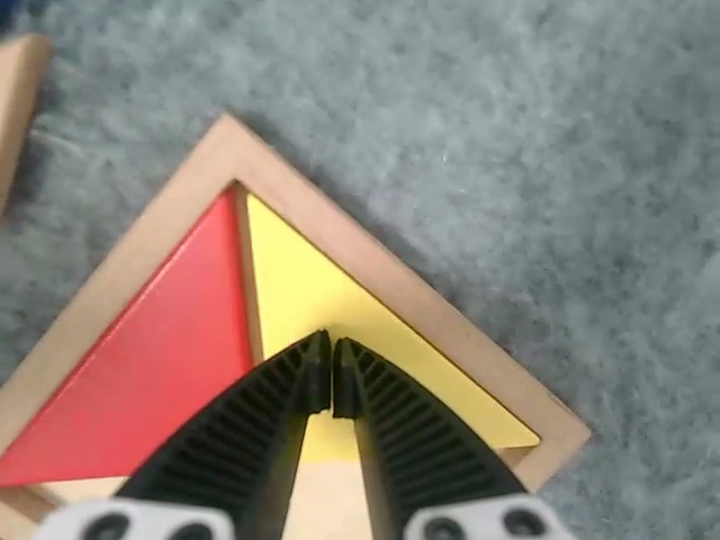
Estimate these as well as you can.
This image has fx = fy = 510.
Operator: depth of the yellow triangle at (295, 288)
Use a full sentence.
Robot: The camera depth at the yellow triangle at (295, 288) is 0.12 m.
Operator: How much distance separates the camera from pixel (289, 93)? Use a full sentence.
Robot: Relative to the camera, pixel (289, 93) sits at a depth of 0.12 m.
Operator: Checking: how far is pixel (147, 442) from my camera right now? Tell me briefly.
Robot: The distance between the lens and pixel (147, 442) is 0.13 m.
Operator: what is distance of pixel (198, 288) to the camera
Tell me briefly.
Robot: The camera sees pixel (198, 288) at a depth of 0.12 m.
